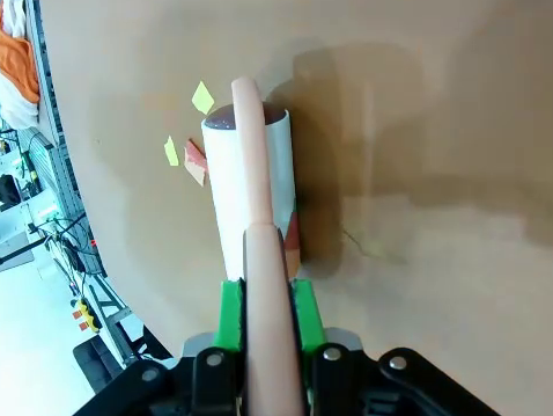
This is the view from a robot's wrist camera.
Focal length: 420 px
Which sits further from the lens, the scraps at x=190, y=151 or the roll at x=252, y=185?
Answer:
The scraps
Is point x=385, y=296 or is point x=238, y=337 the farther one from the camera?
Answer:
Point x=385, y=296
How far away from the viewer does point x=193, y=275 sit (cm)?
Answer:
39.5cm
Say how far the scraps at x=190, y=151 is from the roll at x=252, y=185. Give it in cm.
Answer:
15.4cm
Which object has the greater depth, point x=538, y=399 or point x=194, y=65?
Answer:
Point x=194, y=65
